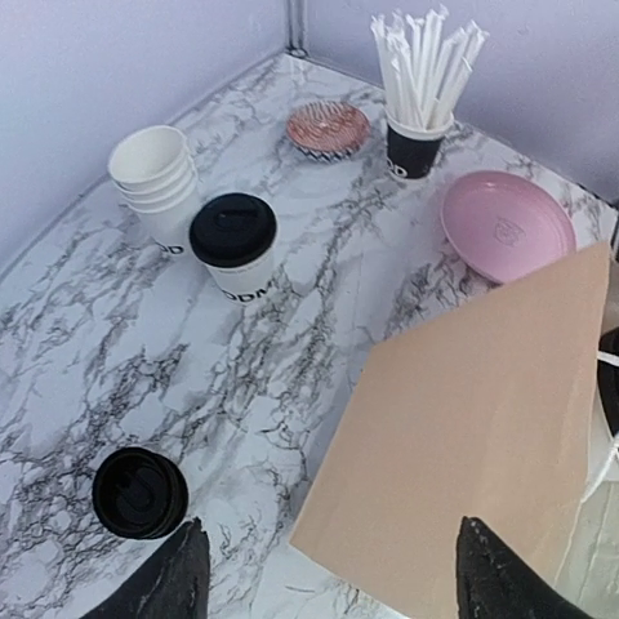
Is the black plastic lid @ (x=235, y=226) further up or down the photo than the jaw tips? up
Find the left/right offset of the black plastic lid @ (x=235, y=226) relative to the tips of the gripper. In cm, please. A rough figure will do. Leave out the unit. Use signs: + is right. -9
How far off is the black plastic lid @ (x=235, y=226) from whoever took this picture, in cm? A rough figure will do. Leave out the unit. 41
